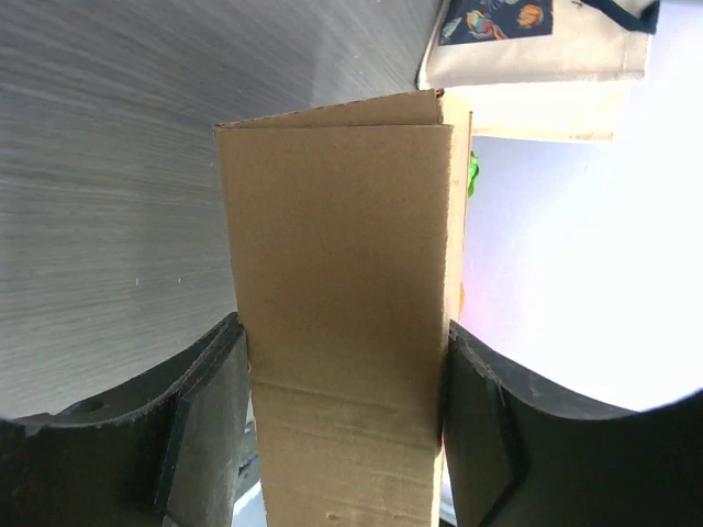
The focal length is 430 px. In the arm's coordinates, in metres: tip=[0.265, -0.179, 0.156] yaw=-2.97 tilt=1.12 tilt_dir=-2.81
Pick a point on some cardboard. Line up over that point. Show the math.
Cardboard: at (345, 194)
Where the gripper would land: (64, 212)
Offset right in the picture ≈ -0.006 m, after correcting for the viewing angle (in raw pixels, the point is right of the landing spot)
Offset up in the picture ≈ 0.055 m
Picture right, in the arm's axes = (cos(yaw), sin(yaw)) = (cos(-2.97), sin(-2.97)) = (-0.985, -0.171)
Picture up, in the arm's axes = (-sin(yaw), cos(yaw)) = (0.171, -0.985)
Move = offset right × picture right + offset up × picture up = -0.006 × (-0.985, -0.171) + 0.055 × (0.171, -0.985) = (0.015, -0.053) m
New position = tip + move = (0.265, -0.179) + (0.015, -0.053) = (0.280, -0.232) m
Distance to move = √(0.015² + (-0.053)²) = 0.055 m
Lined up already (within 0.02 m)? 0.055 ≥ 0.02, so no
